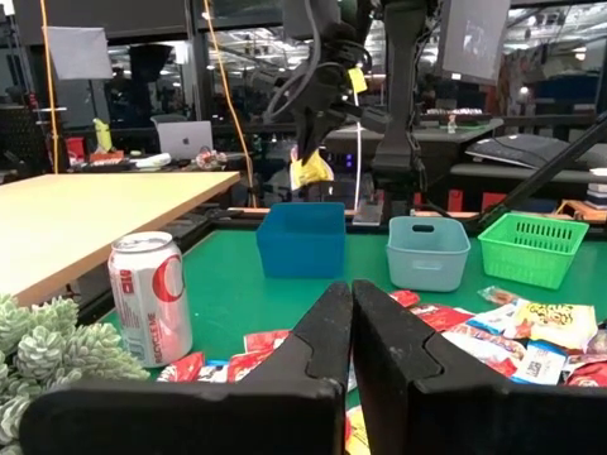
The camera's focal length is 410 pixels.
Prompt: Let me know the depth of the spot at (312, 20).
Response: Its depth is about 0.409 meters.

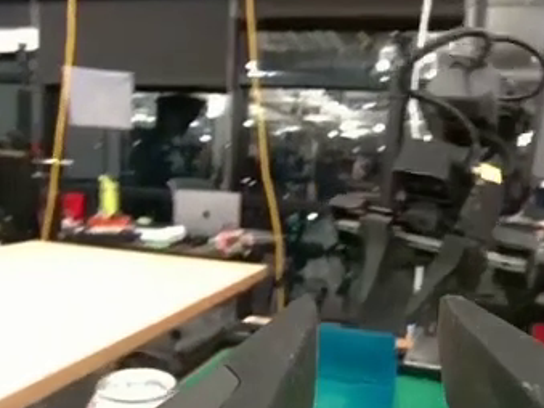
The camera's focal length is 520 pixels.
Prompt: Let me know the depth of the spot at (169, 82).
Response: Its depth is about 3.486 meters.

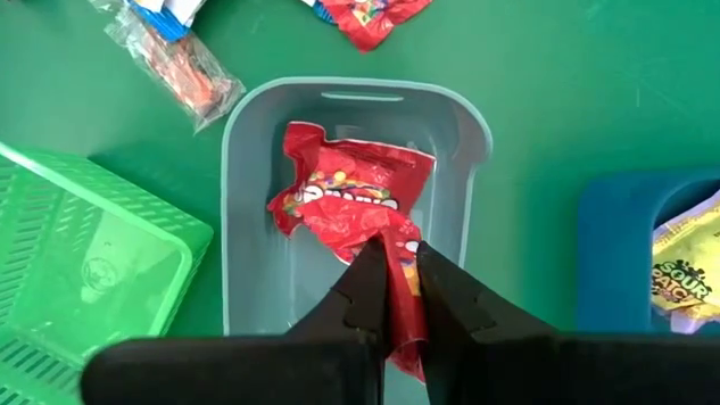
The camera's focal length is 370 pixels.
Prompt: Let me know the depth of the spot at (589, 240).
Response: Its depth is about 0.182 meters.

